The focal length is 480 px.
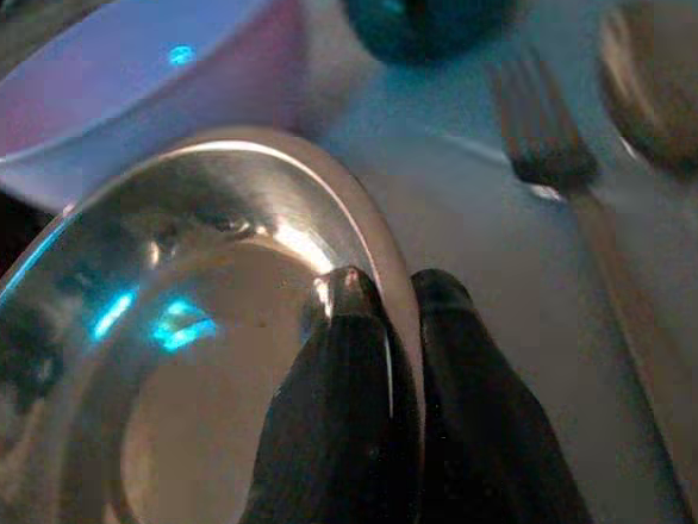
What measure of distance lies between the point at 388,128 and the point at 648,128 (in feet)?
0.289

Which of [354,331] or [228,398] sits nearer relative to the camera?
[354,331]

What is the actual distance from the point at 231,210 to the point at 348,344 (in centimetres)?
8.7

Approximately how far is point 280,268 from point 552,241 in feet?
0.244

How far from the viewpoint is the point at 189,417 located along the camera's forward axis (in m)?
0.134

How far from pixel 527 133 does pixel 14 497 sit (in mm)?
178

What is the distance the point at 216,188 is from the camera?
14.2 centimetres

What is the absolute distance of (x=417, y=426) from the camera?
70mm

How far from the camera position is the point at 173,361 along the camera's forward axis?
5.87 inches

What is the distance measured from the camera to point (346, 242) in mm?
105

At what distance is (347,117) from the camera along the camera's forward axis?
0.194 meters

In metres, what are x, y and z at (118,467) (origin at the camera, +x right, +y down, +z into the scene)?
(-0.067, 0.060, 0.139)

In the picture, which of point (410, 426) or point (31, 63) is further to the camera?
point (31, 63)

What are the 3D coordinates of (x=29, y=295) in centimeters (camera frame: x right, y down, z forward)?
(-10.3, 1.1, 15.3)

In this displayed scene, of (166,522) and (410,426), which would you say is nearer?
(410,426)

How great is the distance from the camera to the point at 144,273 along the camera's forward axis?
161 mm

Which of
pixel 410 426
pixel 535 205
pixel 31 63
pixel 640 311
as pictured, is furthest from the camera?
pixel 31 63

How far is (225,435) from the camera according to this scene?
0.125m

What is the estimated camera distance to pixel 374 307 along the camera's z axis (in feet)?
0.261

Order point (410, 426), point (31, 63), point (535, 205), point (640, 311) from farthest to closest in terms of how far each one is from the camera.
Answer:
point (31, 63) > point (535, 205) > point (640, 311) > point (410, 426)

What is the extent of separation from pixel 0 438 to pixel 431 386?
0.140 m

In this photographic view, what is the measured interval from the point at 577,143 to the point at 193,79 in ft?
0.363

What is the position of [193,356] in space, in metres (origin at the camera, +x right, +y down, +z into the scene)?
(-0.047, 0.029, 0.145)
